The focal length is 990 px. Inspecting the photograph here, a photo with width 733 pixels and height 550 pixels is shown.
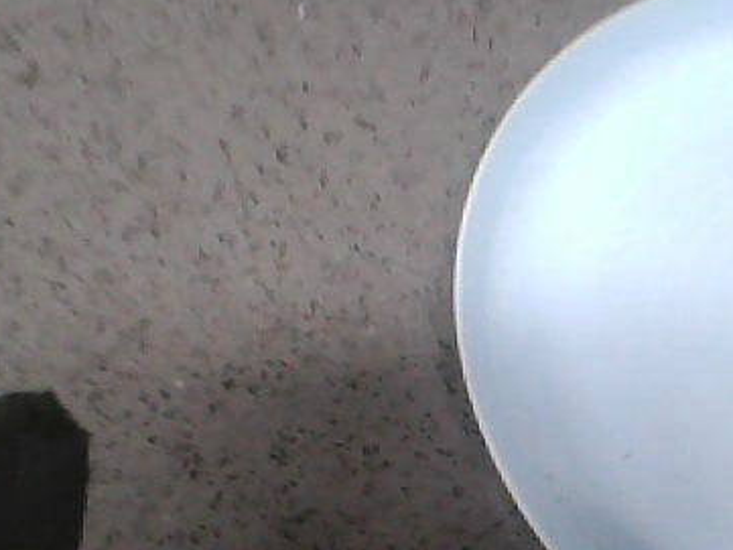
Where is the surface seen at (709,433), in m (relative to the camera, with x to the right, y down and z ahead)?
(0.079, 0.037, 0.227)

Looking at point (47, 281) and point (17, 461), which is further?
point (47, 281)

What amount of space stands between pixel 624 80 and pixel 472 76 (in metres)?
0.040

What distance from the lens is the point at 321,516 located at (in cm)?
22.8

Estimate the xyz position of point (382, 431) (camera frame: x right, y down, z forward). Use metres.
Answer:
(0.004, 0.037, 0.234)

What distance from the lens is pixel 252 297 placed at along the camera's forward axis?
0.248 metres

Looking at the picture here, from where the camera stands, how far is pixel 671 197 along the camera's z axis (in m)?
0.249

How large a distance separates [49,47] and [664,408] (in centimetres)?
18.8

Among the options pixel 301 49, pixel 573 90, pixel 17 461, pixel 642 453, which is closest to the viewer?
pixel 17 461

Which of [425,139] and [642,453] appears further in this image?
[425,139]

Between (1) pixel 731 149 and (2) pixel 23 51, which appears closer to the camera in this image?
(1) pixel 731 149

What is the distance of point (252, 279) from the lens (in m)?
0.250

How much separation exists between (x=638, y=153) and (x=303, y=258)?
0.297 feet

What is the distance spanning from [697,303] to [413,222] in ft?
0.239

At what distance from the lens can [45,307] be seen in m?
0.250

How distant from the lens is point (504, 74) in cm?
26.6

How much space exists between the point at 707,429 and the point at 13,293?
0.559 feet

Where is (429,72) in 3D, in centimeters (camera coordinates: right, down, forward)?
(1.7, -5.5, 26.7)

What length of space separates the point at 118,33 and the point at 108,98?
21mm

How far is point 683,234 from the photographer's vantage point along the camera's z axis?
24.6cm

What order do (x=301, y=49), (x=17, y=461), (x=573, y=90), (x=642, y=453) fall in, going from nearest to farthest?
(x=17, y=461) → (x=642, y=453) → (x=573, y=90) → (x=301, y=49)

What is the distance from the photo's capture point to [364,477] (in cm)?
23.0

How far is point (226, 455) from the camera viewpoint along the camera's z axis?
234 millimetres
